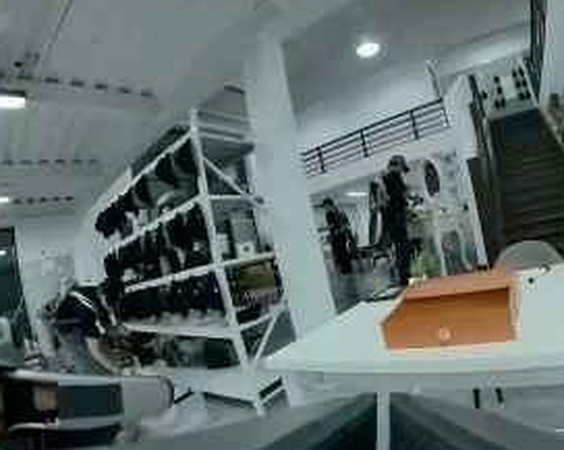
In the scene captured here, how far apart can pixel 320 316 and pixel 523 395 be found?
1.430 meters

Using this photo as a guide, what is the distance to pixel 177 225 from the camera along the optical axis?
7.168 feet

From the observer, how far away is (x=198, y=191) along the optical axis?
2.430 meters

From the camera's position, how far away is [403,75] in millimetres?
7504

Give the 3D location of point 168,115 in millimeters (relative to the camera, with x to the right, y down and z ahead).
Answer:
(-1274, -1192, 3475)

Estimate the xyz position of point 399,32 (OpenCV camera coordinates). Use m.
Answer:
(2.511, -4.663, 6.458)

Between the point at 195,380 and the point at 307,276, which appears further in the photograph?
the point at 195,380

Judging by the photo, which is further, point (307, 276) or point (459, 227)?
point (459, 227)

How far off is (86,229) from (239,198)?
469.1 centimetres

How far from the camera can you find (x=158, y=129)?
3797mm

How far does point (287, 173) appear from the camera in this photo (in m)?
2.287

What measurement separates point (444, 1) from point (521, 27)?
7.191 ft

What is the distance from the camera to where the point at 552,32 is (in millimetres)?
2631

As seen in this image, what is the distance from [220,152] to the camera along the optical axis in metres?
2.526

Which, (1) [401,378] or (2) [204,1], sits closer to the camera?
(1) [401,378]

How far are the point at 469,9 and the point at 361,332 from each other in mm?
7917

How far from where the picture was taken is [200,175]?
6.717 feet
